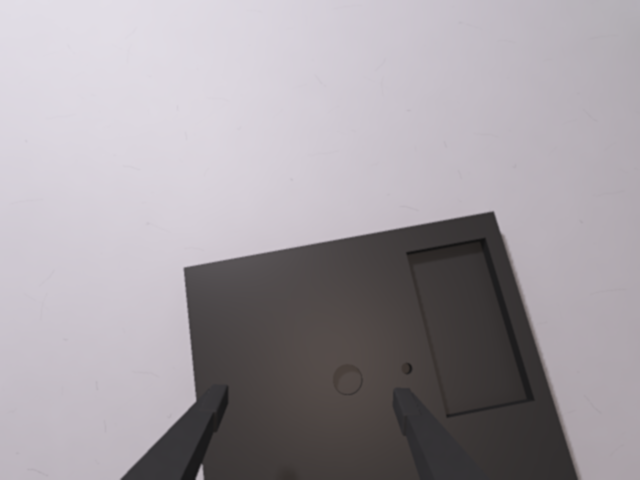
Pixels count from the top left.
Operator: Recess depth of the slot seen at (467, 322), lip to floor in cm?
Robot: 1
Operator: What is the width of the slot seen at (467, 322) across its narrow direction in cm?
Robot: 5
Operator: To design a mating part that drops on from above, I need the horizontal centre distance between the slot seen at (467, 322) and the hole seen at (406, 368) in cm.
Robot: 4
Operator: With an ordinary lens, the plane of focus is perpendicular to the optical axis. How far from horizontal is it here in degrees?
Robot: 16
